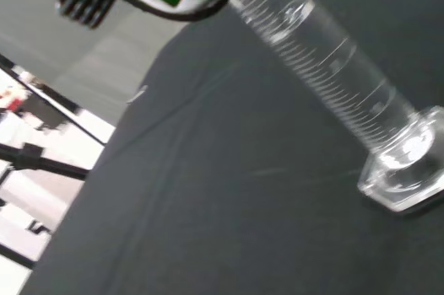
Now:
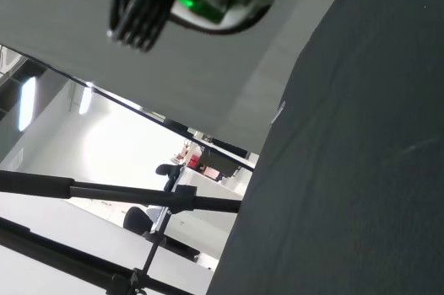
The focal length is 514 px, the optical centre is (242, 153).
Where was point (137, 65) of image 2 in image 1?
out of view
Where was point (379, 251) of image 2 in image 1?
[224, 245]
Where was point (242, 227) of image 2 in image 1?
[89, 196]
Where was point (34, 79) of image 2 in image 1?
out of view
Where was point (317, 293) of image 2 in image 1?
[168, 268]
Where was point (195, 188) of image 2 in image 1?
[41, 148]
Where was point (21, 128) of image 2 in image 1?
out of view
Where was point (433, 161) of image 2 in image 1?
[274, 188]
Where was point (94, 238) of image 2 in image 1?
out of view
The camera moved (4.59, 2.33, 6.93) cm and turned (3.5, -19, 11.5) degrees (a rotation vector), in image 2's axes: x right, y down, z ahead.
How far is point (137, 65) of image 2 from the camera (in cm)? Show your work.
Same point in image 1: out of view, so can't triangulate
Estimated depth: about 198.9 cm
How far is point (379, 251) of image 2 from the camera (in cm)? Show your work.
Same point in image 1: (224, 245)
Lens distortion: small
Corrected for the turn = (224, 245) rotated by (-3.5, 19, -11.5) degrees = (423, 267)
Disparity in x = 423 - 379 = 44 px
Pixels from centre = 423 - 242 = 181 px
Depth = (focal length * move right - pixels from centre * move ahead) / disparity = (514 * 4.59 - 181 * 6.93) / 44 = (2359.26 - 1254.33) / 44 = 1104.93 / 44 = 25.1 cm
